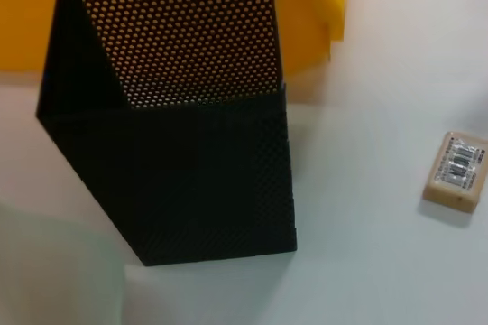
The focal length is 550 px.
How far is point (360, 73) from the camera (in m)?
0.294
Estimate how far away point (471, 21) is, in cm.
30.2
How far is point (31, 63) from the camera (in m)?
0.313
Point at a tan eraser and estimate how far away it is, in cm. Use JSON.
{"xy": [464, 158], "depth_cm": 24.7}
